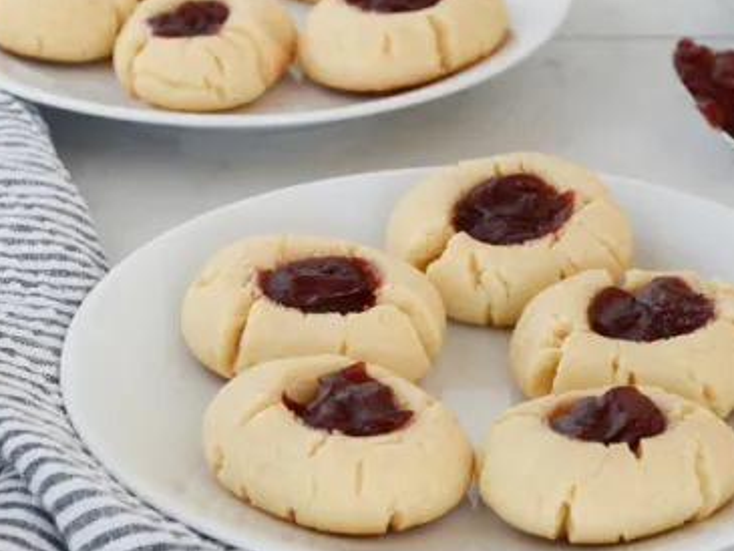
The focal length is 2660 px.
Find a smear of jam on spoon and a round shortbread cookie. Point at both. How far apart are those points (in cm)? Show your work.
Smear of jam on spoon: at (726, 89), depth ~ 62.9 cm
Round shortbread cookie: at (334, 459), depth ~ 47.9 cm
Offset across the image ~ 11.3 cm
Depth offset = 62.9 - 47.9 = 15.0 cm
Straight-line distance = sqrt(offset across the image**2 + depth offset**2) = sqrt(11.3**2 + 15.0**2) = 18.8 cm
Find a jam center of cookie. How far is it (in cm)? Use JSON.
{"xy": [352, 405], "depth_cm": 49.1}
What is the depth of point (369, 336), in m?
0.52
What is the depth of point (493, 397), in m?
0.54
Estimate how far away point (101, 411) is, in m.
0.51
